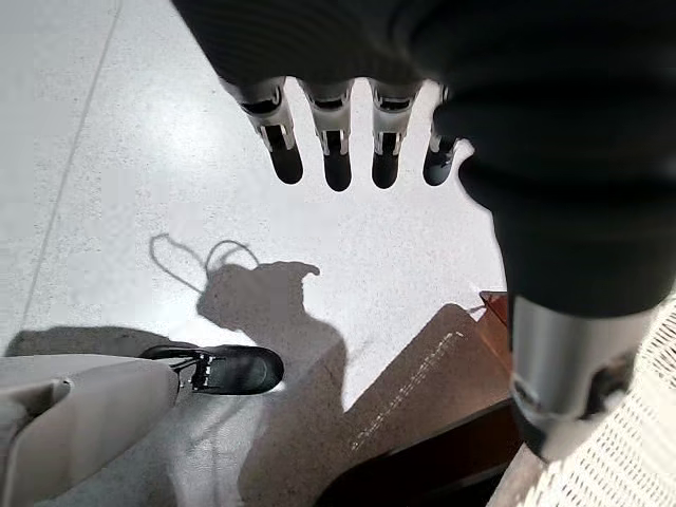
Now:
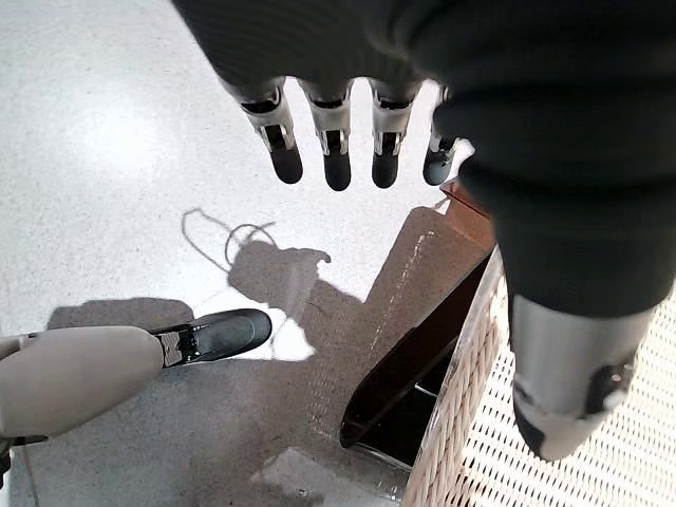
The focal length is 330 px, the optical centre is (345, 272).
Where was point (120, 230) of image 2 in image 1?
[175, 239]
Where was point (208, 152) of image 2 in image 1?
[280, 194]
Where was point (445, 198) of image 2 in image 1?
[481, 305]
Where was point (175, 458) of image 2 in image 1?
[133, 487]
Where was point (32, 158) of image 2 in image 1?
[123, 149]
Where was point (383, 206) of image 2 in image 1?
[422, 294]
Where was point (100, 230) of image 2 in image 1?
[157, 233]
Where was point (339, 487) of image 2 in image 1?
out of view
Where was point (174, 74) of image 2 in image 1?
hidden
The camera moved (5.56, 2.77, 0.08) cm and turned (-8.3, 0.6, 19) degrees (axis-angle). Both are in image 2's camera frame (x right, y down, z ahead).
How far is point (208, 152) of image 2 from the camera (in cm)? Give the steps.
In image 1: (280, 194)
Lens distortion: small
Corrected for the turn = (280, 194) rotated by (8.3, -0.6, -19) degrees = (243, 170)
Disparity in x = 243 − 208 = 35 px
Pixels from centre = 243 − 345 = -102 px
Depth = (focal length × move right − pixels from centre × move ahead) / disparity = (330 × 5.56 − (-102) × 0.08) / 35 = (1834.8 − (-8.16)) / 35 = 1842.96 / 35 = 52.7 cm
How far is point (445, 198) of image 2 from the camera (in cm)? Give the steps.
In image 1: (481, 305)
Lens distortion: small
Corrected for the turn = (481, 305) rotated by (8.3, -0.6, -19) degrees = (473, 212)
Disparity in x = 473 − 445 = 28 px
Pixels from centre = 473 − 345 = 128 px
Depth = (focal length × move right − pixels from centre × move ahead) / disparity = (330 × 5.56 − 128 × 0.08) / 28 = (1834.8 − 10.24) / 28 = 1824.56 / 28 = 65.2 cm
